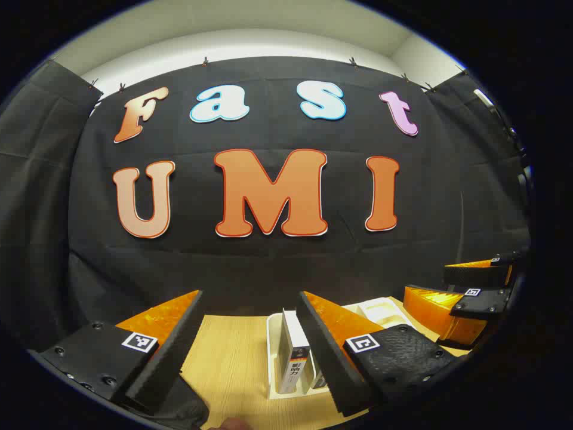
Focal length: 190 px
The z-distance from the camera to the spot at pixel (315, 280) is 27 in.
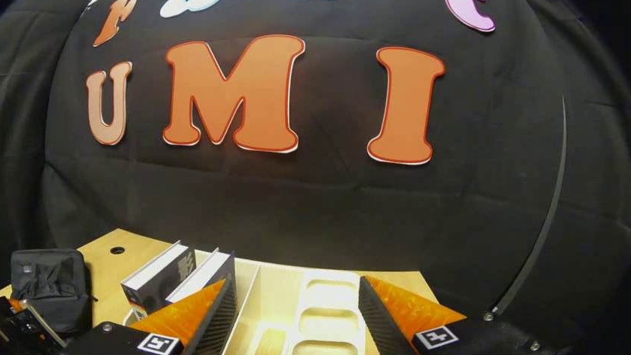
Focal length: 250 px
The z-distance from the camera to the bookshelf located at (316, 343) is 10 in.
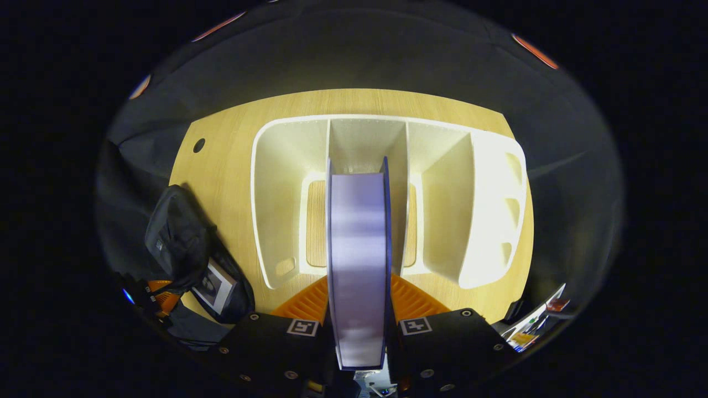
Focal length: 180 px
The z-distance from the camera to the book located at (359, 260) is 4 in.
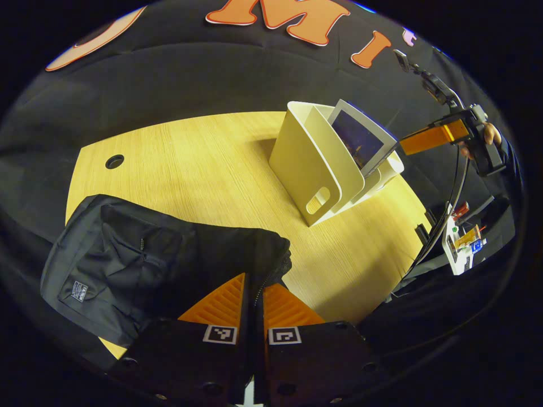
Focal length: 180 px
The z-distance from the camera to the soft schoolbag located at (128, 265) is 8 in.
